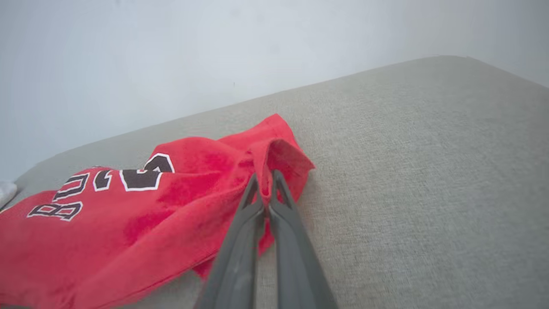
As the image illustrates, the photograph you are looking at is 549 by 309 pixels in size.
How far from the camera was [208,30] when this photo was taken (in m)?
0.485

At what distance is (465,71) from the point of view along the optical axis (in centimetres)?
30.4

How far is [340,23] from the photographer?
0.473 meters

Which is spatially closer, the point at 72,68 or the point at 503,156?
the point at 503,156

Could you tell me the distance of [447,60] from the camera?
0.361 m

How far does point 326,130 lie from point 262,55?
367 millimetres

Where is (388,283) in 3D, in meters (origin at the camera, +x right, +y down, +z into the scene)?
(0.071, 0.071, 0.130)

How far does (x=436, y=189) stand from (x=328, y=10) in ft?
1.552

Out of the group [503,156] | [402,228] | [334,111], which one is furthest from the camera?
[334,111]

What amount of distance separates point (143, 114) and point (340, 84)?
56.7cm

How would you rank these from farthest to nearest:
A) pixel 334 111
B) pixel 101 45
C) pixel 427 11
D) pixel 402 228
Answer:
pixel 101 45, pixel 427 11, pixel 334 111, pixel 402 228

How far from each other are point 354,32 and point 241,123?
0.378m

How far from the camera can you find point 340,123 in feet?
0.844

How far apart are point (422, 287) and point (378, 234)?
0.039m

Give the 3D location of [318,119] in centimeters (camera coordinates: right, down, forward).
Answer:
(5.6, -6.8, 27.6)

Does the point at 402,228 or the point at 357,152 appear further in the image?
the point at 357,152

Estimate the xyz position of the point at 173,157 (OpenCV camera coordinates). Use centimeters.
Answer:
(-11.0, -1.5, 22.4)

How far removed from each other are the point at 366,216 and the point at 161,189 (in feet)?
0.554

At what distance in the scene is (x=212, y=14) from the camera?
1.525 feet

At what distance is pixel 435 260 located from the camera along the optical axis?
0.131 meters

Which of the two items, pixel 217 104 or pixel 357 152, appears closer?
pixel 357 152

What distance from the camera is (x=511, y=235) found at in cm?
12.9

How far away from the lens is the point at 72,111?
60.7 cm
